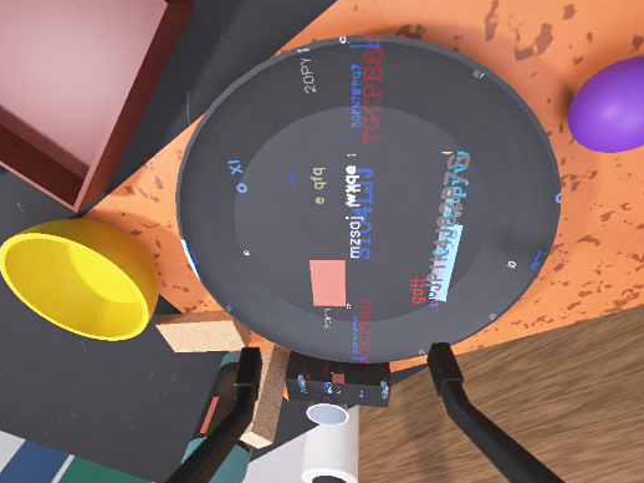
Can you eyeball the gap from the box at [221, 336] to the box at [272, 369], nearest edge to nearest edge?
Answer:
roughly 2.1 centimetres
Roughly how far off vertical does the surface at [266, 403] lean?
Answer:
roughly 0 deg
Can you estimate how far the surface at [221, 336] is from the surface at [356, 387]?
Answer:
roughly 13.9 centimetres
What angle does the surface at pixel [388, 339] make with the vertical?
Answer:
roughly 60 deg
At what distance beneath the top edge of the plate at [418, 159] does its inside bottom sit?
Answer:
roughly 2.0 centimetres
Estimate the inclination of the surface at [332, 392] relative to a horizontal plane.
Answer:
roughly 0 deg
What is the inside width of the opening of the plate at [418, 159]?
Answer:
roughly 24.6 centimetres
